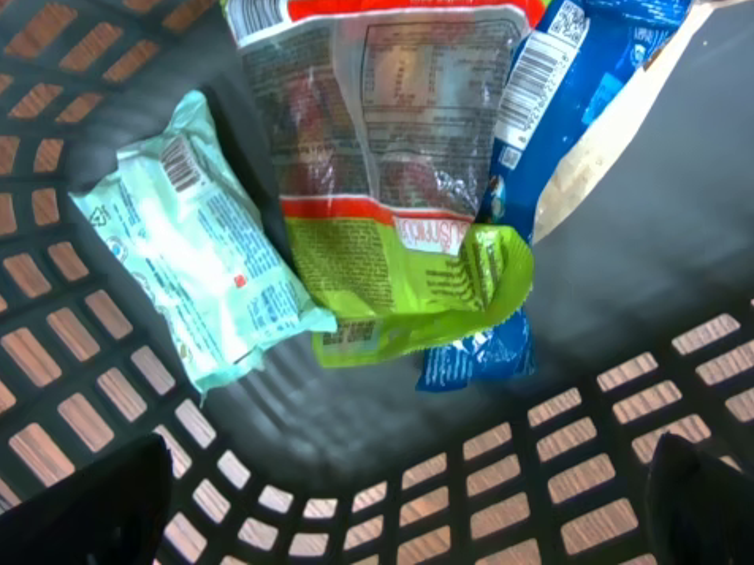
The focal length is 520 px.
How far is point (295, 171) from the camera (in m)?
0.221
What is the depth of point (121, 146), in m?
0.249
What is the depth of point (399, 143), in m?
0.176
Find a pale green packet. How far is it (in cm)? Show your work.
Position in the image: (168, 209)
Opposite edges: (136, 144), (260, 356)
Span in the image = sqrt((260 - 136)^2 + (356 - 144)^2) = 246 px
True span: about 11.3 cm
Distance from the camera = focal length * true span / span in the image = 520 * 11.3 / 246 = 23.9 cm
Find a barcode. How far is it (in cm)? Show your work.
Position in the image: (175, 159)
Opposite edges: (169, 144), (190, 185)
Span in the image = sqrt((190 - 169)^2 + (185 - 144)^2) = 46 px
True span: about 2.1 cm
Distance from the camera = focal length * true span / span in the image = 520 * 2.1 / 46 = 23.7 cm
